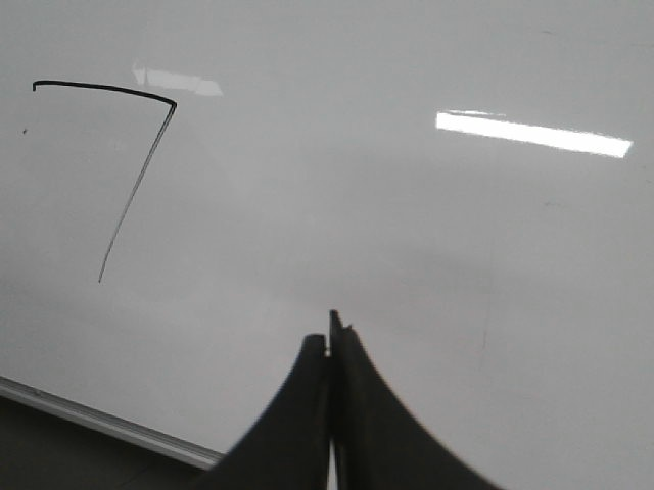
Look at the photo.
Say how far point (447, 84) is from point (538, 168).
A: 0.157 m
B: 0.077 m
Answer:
B
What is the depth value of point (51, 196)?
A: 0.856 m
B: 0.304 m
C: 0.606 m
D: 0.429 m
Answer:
D
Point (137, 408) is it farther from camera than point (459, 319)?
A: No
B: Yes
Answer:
B
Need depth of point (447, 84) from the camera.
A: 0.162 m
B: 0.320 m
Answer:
B
